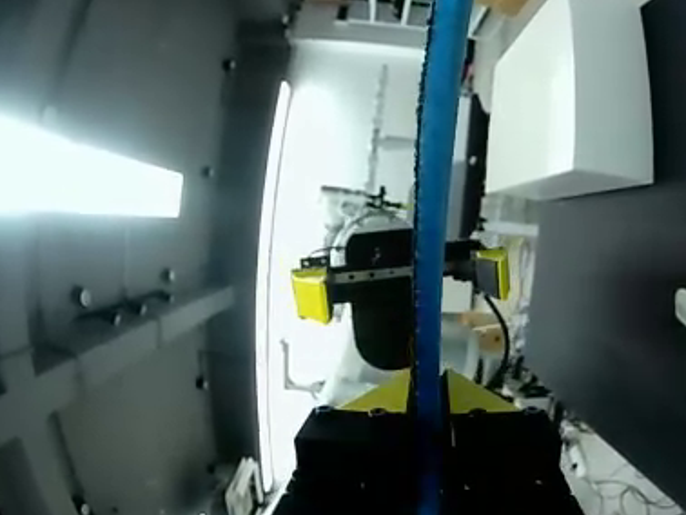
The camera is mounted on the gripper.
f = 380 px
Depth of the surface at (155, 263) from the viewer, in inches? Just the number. 149.3
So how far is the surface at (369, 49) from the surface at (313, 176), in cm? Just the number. 194.6
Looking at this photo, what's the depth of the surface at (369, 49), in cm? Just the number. 480.6
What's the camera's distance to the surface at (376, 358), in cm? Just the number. 29.8
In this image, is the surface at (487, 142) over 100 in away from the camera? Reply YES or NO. NO
